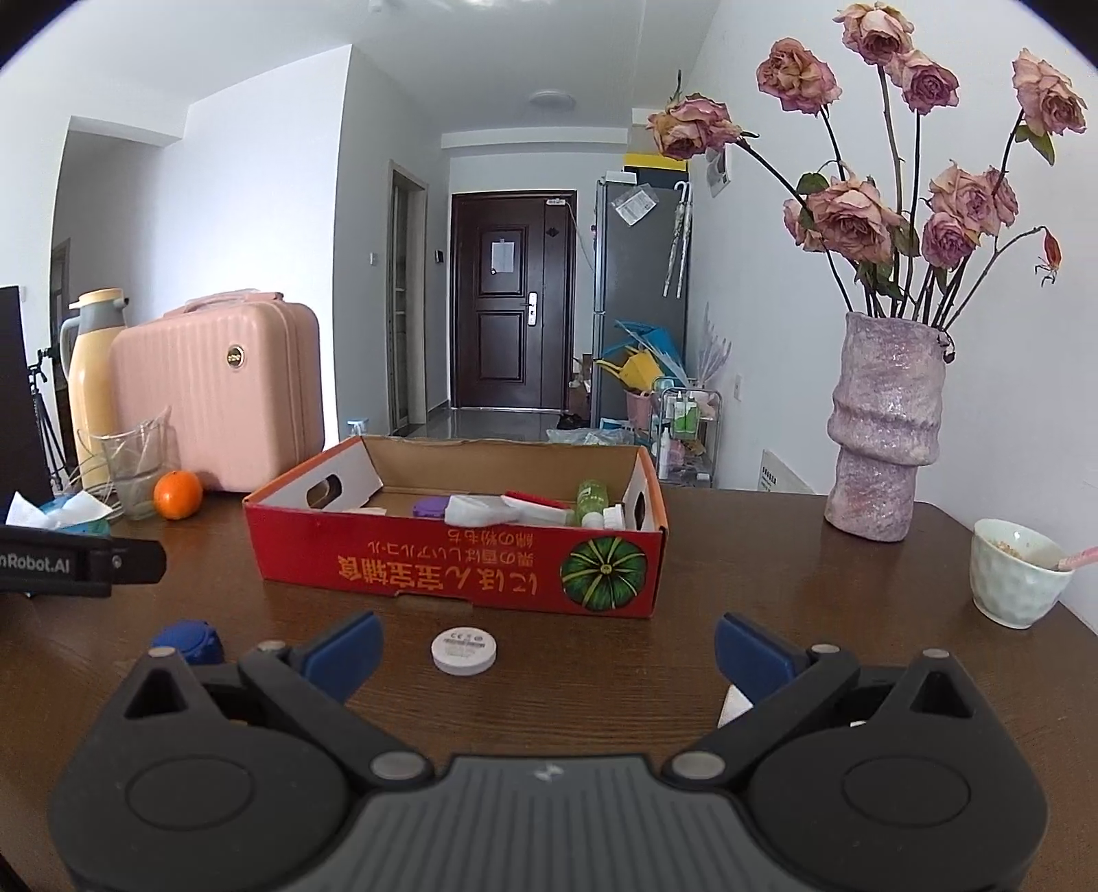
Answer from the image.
Q: Please tell me whether the purple vase or the white lid near (463, 652) is farther from the camera. Use a full sentence.
A: From the camera's viewpoint, the farther of the purple vase and the white lid near (463, 652) is the purple vase.
Q: Width across the white lid near (463, 652), please. Roughly is fine. Use a full sentence.
A: Edge to edge, the white lid near (463, 652) spans 4 cm.
Q: how far is the purple vase near (886, 419) from the white lid near (463, 652) in real life
Roughly is fine. Use a full sentence.
A: Measured in 3D, the distance from the white lid near (463, 652) to the purple vase near (886, 419) is 45 cm.
